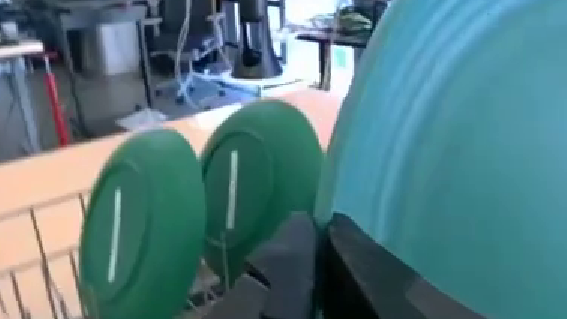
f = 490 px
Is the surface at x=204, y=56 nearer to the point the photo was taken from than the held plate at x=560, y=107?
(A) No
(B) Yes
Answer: A
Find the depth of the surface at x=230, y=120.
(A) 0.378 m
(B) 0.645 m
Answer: B
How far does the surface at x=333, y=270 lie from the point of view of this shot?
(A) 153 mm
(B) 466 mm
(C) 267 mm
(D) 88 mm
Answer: D
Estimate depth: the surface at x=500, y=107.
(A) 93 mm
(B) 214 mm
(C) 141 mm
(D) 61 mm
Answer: C
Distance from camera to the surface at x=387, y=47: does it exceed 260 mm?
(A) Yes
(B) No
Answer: B
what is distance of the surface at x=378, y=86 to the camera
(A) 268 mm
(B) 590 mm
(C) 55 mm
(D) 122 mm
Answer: D
